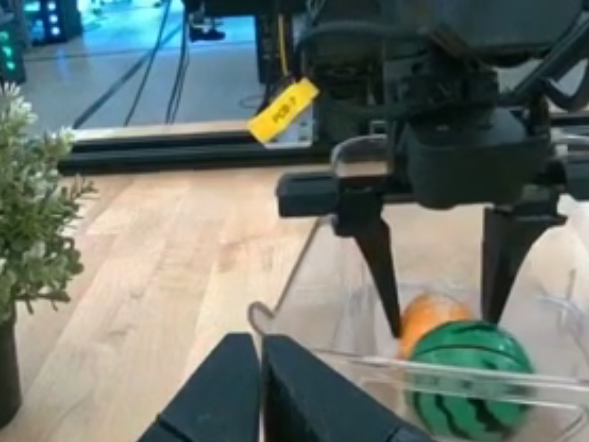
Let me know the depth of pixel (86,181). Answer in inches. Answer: 28.9 inches
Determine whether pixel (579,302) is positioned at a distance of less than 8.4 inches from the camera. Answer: No
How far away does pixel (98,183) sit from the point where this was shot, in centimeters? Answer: 72.6 centimeters
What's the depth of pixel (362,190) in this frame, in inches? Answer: 14.9 inches
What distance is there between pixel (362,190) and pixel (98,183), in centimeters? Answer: 42.8 centimeters
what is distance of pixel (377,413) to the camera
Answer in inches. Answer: 3.1 inches
